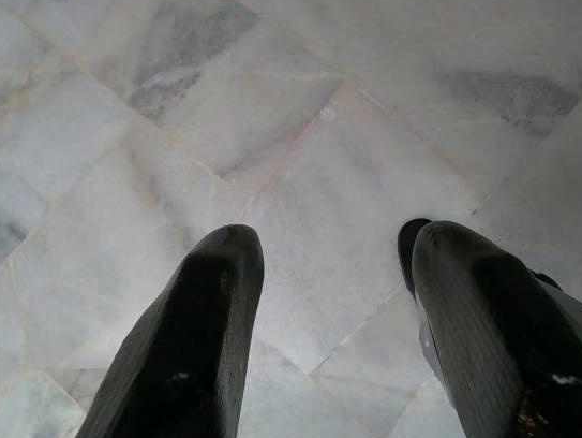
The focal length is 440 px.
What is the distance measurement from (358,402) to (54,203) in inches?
24.87

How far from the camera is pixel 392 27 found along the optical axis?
0.667 metres

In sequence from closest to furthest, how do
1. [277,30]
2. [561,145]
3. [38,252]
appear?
[561,145], [277,30], [38,252]

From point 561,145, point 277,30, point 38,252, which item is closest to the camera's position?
point 561,145

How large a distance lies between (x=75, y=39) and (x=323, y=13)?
46.6 centimetres

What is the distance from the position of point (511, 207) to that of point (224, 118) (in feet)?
1.545

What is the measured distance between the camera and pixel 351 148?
0.676m

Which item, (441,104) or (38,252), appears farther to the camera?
(38,252)

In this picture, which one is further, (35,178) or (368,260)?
(35,178)

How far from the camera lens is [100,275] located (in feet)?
2.541

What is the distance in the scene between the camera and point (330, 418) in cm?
67.6

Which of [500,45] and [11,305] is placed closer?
[500,45]

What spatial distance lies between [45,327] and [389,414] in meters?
0.617

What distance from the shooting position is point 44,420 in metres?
0.797

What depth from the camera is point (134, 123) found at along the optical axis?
767 mm

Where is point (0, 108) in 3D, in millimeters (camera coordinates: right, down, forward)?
(-557, -211, 845)

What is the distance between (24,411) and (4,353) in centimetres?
11.0

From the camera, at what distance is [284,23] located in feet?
2.320

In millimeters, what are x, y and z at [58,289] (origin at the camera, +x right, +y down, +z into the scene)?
(-418, 126, 795)

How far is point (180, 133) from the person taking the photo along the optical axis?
0.745 metres

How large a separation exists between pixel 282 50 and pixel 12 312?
0.679m

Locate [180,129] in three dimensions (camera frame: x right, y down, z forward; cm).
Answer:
(-18.8, -15.3, 74.5)

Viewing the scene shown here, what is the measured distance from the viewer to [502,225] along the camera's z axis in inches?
24.65
